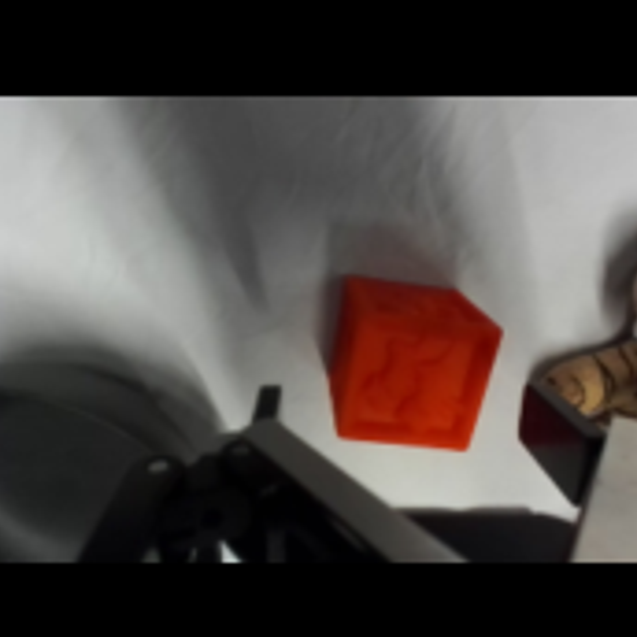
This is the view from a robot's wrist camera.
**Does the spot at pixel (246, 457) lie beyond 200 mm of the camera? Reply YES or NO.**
NO

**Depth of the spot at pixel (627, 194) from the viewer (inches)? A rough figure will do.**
I'd say 8 in.

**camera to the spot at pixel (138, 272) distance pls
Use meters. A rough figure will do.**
About 0.20 m.

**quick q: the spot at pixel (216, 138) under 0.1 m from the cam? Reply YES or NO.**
NO

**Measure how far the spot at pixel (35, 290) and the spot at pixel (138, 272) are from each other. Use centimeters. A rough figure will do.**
My estimate is 5 cm.

